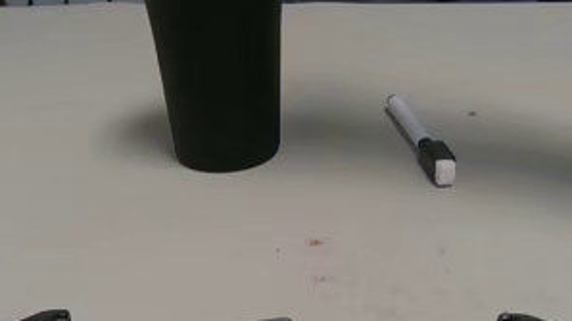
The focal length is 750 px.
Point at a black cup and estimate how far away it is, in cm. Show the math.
Position in the image: (214, 4)
Opposite edges: (156, 49), (279, 49)
Apparent size = 279 - 156 = 123 px
Actual size ~ 6.3 cm
Distance = focal length * actual size / apparent size = 750 * 6.3 / 123 = 38.4 cm
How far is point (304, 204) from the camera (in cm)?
37.1
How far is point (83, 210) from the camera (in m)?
0.389
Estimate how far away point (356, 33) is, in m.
0.601
